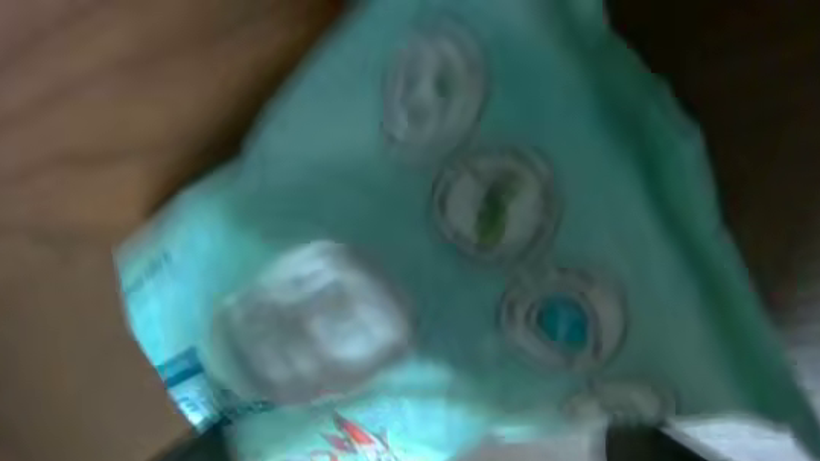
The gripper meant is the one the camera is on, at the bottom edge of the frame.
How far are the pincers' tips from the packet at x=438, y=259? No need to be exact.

Approximately 4 cm.

